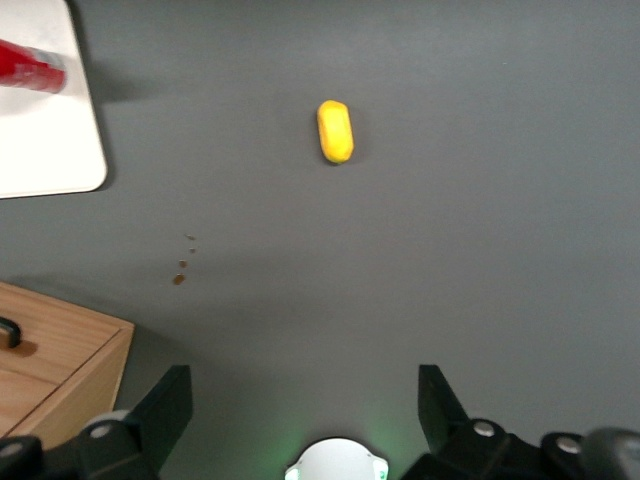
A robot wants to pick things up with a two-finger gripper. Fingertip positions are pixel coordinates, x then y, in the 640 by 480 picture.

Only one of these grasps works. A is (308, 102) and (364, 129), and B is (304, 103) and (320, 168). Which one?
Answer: A

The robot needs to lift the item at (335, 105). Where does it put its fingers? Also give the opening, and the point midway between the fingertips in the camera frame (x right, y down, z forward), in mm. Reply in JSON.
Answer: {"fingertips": [[313, 135], [356, 128]], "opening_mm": 62, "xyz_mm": [14, -150, 534]}

